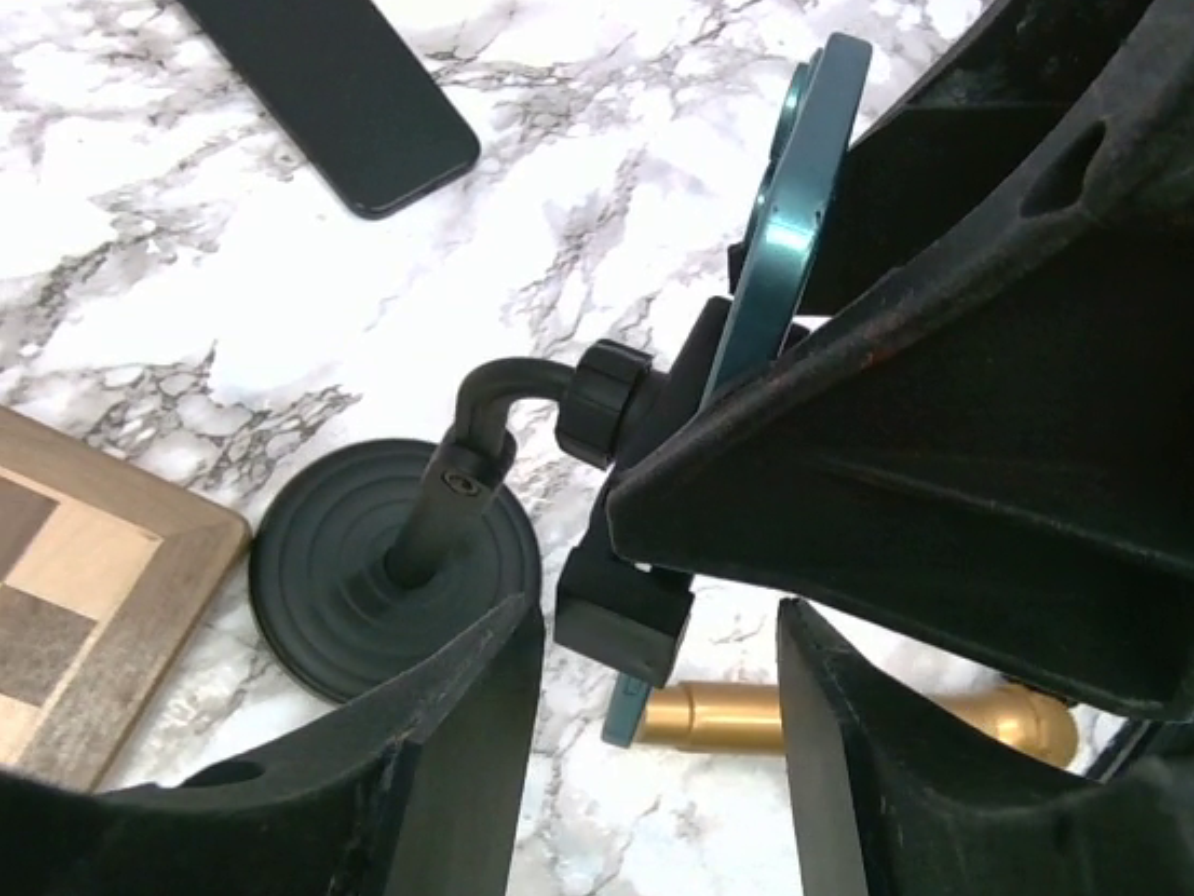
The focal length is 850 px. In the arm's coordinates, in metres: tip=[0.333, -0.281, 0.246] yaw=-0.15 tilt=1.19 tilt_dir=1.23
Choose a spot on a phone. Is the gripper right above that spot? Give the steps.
Phone: pixel (316, 50)
Where the gripper would land: (658, 619)
Gap right in the picture ~ -0.082 m
Gap up in the picture ~ 0.277 m
Picture right, in the arm's axes = (cos(yaw), sin(yaw)) = (cos(-0.15), sin(-0.15)) = (0.989, -0.149)
Picture up, in the arm's axes = (-sin(yaw), cos(yaw)) = (0.149, 0.989)
Move = gap right * picture right + gap up * picture up = -0.082 * (0.989, -0.149) + 0.277 * (0.149, 0.989) = (-0.040, 0.286) m
Target = tip + move = (0.333, -0.281) + (-0.040, 0.286) = (0.293, 0.005) m
Length of the move = sqrt((-0.040)**2 + 0.286**2) = 0.289 m
Lined up (within 0.02 m)? 0.289 >= 0.02, so no
